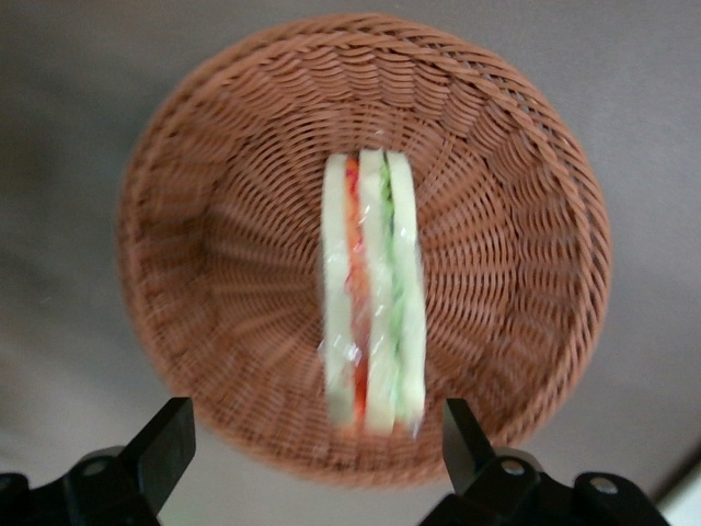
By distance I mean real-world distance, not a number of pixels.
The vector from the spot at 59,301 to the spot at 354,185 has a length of 278 mm.
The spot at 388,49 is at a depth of 212 mm.
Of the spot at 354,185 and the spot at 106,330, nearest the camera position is the spot at 354,185.
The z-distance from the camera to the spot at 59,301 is 347 mm.
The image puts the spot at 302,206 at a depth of 277 mm.
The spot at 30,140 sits 306 mm from the camera.
